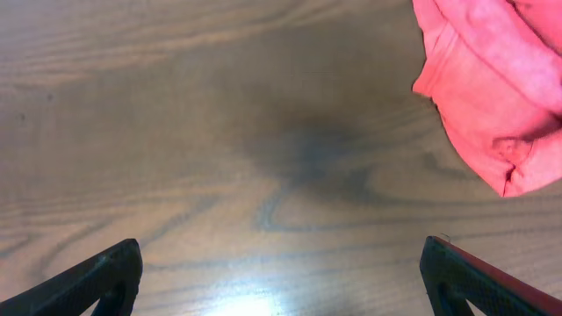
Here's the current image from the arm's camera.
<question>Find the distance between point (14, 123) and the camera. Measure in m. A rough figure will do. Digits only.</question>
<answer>0.34</answer>
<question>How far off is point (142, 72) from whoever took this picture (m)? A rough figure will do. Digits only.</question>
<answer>0.34</answer>
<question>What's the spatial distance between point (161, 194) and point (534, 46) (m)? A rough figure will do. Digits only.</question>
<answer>0.40</answer>
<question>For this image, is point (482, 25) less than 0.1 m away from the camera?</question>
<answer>No</answer>
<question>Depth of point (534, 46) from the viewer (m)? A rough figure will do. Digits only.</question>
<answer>0.28</answer>
